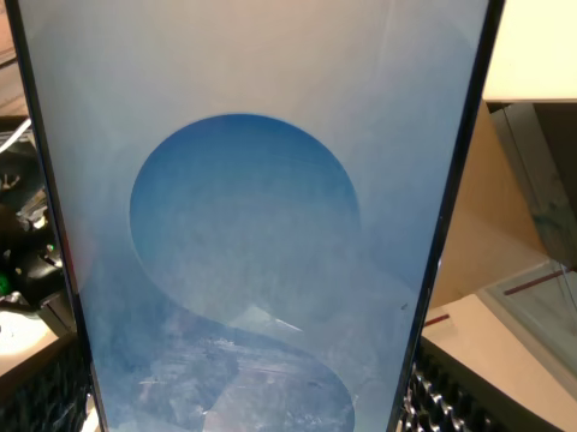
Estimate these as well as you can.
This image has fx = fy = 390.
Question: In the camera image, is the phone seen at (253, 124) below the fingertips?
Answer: no

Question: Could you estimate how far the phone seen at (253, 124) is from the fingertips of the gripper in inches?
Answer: 2.2 in

